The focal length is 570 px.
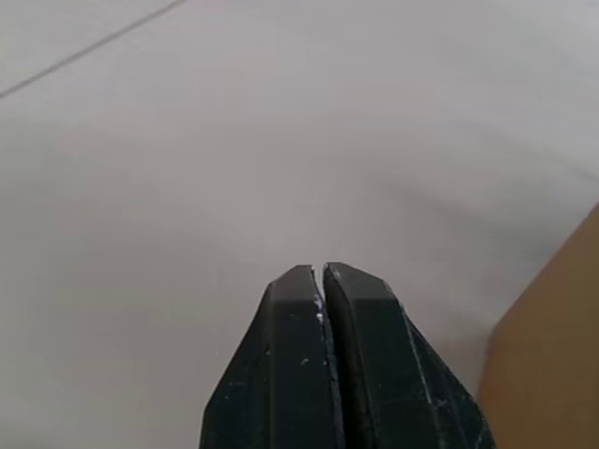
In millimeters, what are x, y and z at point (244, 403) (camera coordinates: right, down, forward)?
(-6, 20, 64)

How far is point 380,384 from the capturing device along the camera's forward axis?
6.4 cm

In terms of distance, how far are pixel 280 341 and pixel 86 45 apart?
220mm

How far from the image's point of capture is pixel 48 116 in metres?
0.204

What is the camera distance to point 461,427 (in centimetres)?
6.2

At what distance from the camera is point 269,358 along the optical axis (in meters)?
0.068

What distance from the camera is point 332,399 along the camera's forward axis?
63 millimetres

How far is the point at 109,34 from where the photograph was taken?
0.259m

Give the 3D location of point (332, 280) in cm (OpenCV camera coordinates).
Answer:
(0.5, 0.8, 8.4)

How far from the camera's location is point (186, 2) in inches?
12.02

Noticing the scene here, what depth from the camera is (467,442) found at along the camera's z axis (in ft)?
0.200

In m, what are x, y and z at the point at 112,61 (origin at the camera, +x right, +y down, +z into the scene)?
(-0.080, -0.070, 0.242)

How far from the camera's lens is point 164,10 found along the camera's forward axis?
0.960ft
